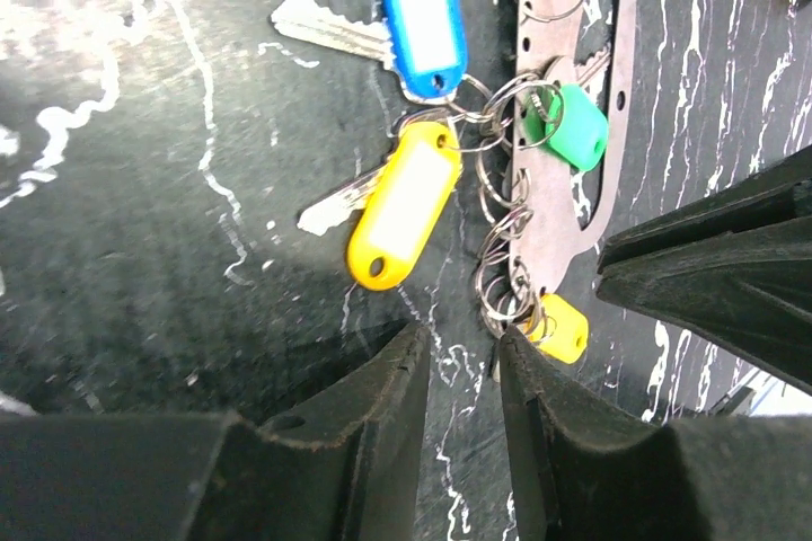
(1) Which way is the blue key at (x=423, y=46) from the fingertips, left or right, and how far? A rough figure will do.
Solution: 0.01 metres to the left
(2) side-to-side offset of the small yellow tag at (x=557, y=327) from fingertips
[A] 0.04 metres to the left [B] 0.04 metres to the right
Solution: B
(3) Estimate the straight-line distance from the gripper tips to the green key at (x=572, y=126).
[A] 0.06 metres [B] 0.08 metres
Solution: B
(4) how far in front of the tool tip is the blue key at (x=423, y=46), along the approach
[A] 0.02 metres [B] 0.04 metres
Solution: B
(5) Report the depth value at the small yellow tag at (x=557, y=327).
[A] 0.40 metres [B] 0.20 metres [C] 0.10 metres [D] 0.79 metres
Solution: B
